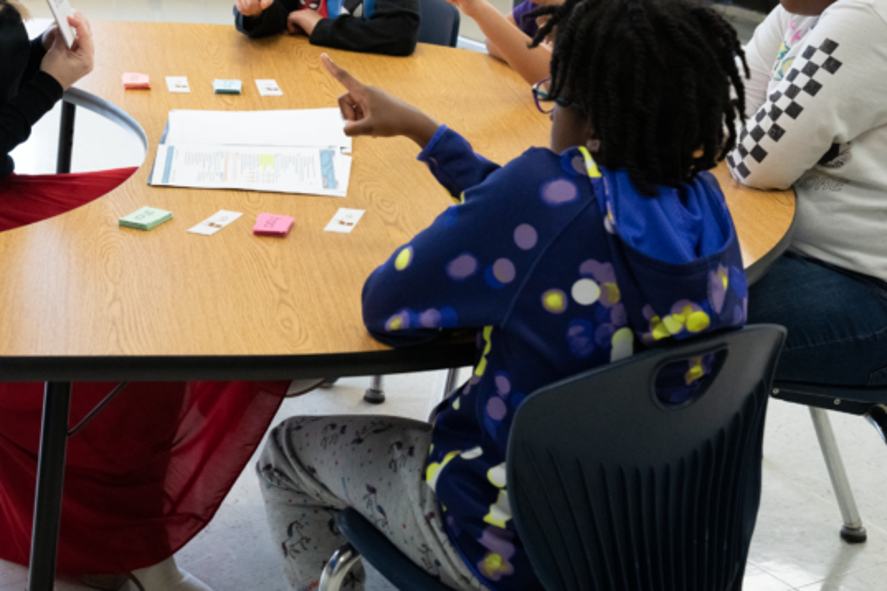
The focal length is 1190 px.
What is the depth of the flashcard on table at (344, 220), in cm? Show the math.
Edge pixels: (324, 229), (364, 209)
Actual size ≈ 5.7 cm
Size in the image = sqrt((364 - 324)^2 + (229 - 209)^2) = 45 px
Depth = focal length * actual size / size in the image = 1190 * 5.7 / 45 = 150.7 cm
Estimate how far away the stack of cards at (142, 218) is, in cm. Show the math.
Edge pixels: (118, 224), (171, 213)
Actual size ≈ 6.7 cm
Size in the image = sqrt((171 - 118)^2 + (224 - 213)^2) = 54 px
Depth = focal length * actual size / size in the image = 1190 * 6.7 / 54 = 147.6 cm
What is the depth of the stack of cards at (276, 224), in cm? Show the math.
Edge pixels: (255, 222), (291, 228)
Actual size ≈ 4.4 cm
Size in the image = sqrt((291 - 255)^2 + (228 - 222)^2) = 36 px
Depth = focal length * actual size / size in the image = 1190 * 4.4 / 36 = 145.4 cm
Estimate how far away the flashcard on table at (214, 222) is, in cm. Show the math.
Edge pixels: (188, 229), (241, 213)
Actual size ≈ 6.9 cm
Size in the image = sqrt((241 - 188)^2 + (229 - 213)^2) = 55 px
Depth = focal length * actual size / size in the image = 1190 * 6.9 / 55 = 149.3 cm
